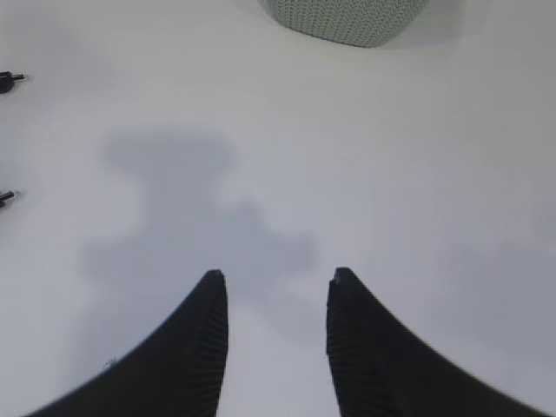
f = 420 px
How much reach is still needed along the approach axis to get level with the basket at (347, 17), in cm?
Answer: 27.5 cm
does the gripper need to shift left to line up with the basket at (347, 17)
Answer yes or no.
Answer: No
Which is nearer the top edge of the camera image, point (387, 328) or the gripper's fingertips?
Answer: The gripper's fingertips
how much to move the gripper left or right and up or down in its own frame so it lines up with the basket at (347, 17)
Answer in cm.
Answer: Right 6.5 cm; up 5.8 cm
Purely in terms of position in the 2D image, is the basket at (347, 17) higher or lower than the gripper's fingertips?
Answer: Higher
